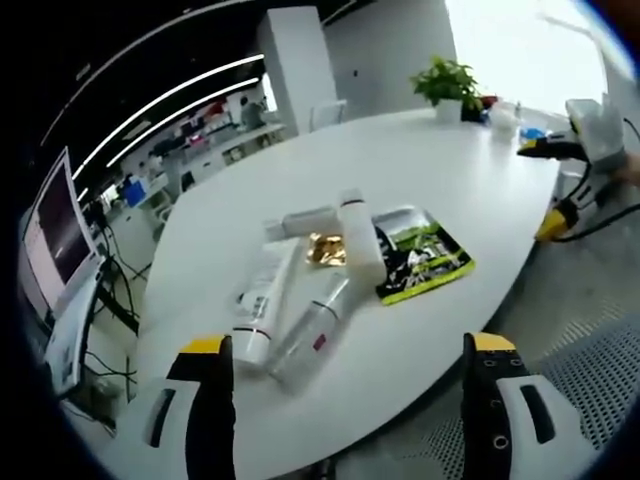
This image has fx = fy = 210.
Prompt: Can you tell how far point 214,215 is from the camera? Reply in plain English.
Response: Around 19.0 in.

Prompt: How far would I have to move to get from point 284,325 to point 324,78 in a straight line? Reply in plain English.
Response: I'd say 122.1 in.

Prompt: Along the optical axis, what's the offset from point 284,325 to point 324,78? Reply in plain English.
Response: That's about 78.7 in.

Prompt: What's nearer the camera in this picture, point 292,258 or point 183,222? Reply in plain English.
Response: Point 292,258.

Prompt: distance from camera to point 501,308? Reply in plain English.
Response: Estimated at 6.6 in.

